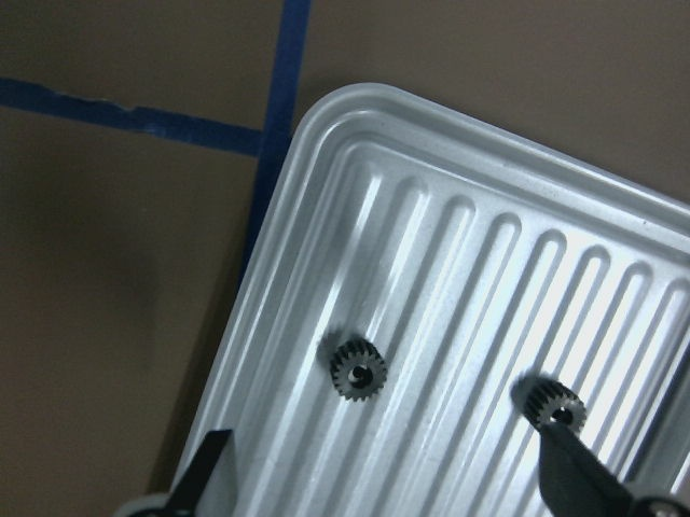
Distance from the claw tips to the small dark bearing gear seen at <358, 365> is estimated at 1.6 in.
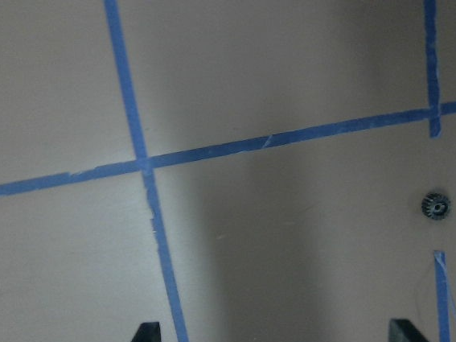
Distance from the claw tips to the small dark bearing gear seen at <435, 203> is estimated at 8.1 in.
